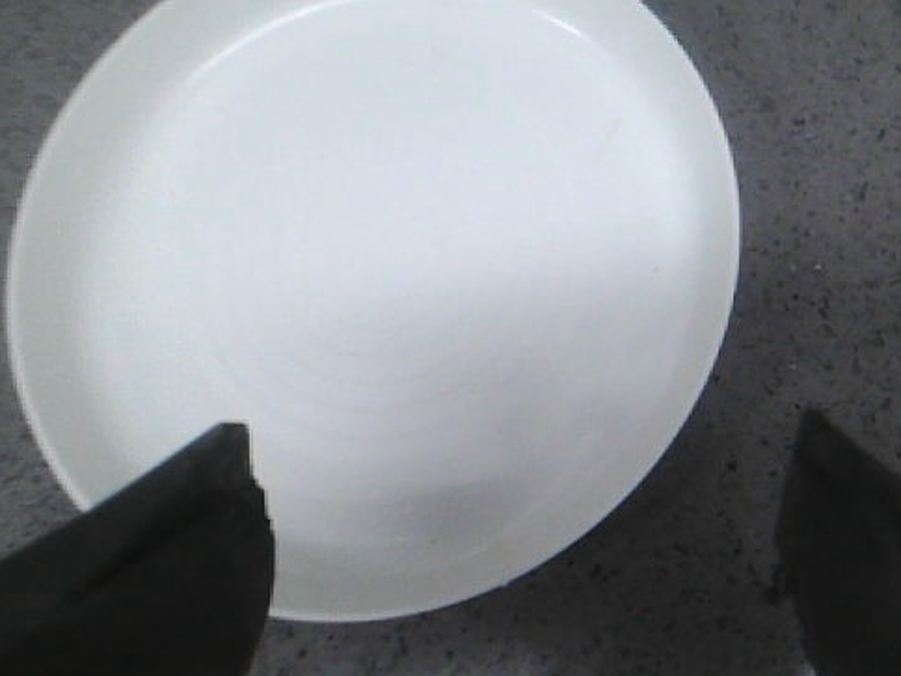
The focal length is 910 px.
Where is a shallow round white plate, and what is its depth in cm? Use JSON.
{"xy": [375, 252], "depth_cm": 24.4}
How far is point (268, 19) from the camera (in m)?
0.26
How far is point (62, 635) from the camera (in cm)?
7.1
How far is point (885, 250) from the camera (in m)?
0.23
